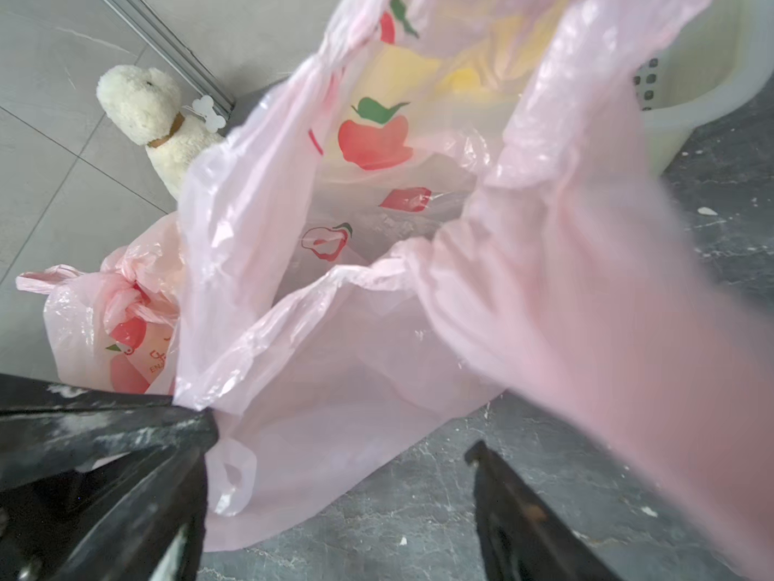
What's the fingertip-to-target distance if the target is the white basket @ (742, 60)?
[A] 24.2cm
[B] 52.5cm
-> [A] 24.2cm
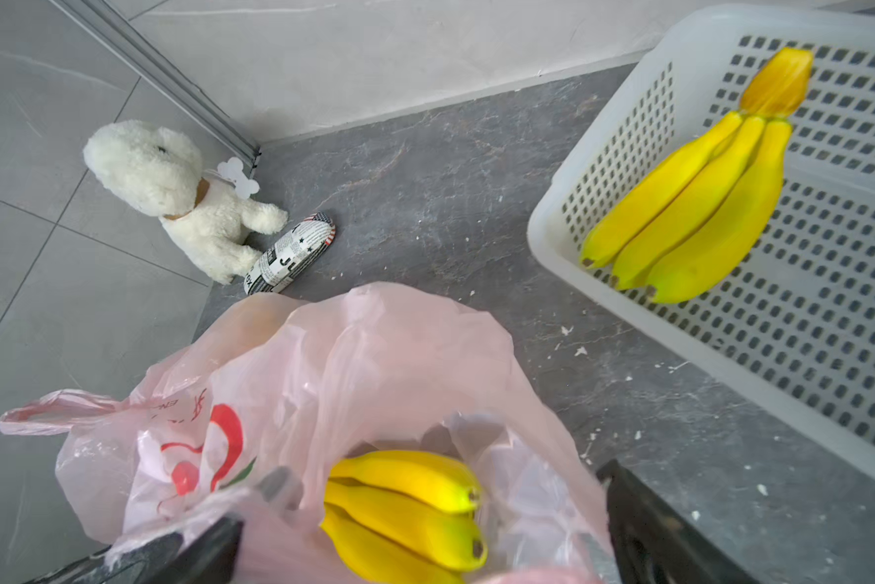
What's the fingertip-to-target distance if the target is the white basket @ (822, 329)?
[A] 34.2cm
[B] 18.3cm
-> [A] 34.2cm
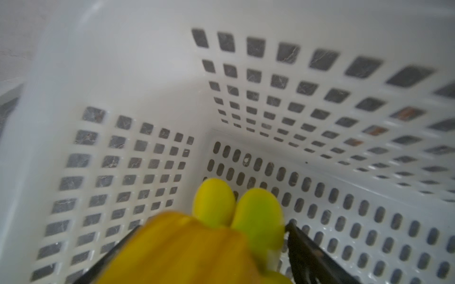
What's the fingertip-to-target distance if the target is the white basket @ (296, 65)?
[A] 8.9cm
[B] 4.8cm
-> [A] 8.9cm
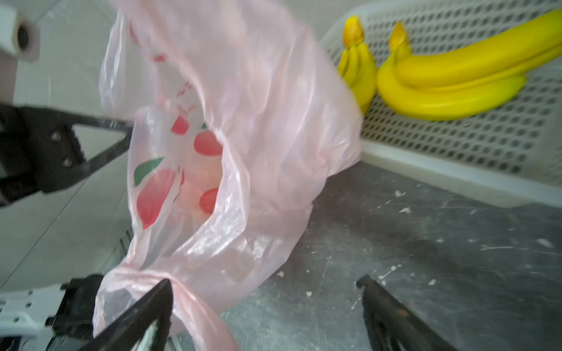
What's the fingertip-to-target distance if the target is the white basket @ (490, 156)?
[A] 64.4cm
[B] 31.0cm
[C] 278.7cm
[D] 134.0cm
-> [B] 31.0cm
